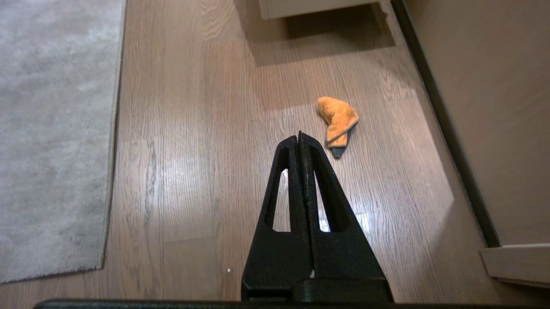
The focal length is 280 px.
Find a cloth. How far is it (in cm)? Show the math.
Pixel: (338, 120)
Edge pixels: (335, 98), (345, 148)
Span in pixels = √((345 - 335)² + (148 - 98)²) = 51 px
Real span ≈ 13.2 cm
Depth = focal length · real span / span in pixels = 280 · 13.2 / 51 = 72.5 cm
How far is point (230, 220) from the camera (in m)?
0.683
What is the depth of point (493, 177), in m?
0.588
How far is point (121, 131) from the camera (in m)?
0.791
